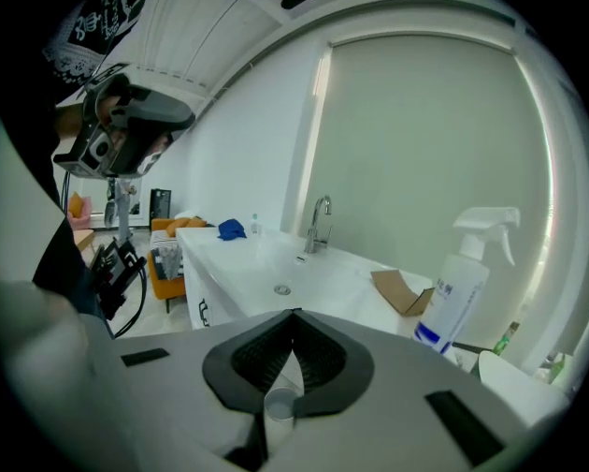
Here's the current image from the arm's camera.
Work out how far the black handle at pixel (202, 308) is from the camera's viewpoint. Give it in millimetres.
456
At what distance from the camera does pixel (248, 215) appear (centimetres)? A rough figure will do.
106
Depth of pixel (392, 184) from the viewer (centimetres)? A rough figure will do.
62
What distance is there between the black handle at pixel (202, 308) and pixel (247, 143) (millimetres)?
1273
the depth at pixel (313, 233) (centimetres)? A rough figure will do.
63
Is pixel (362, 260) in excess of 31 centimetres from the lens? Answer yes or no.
yes
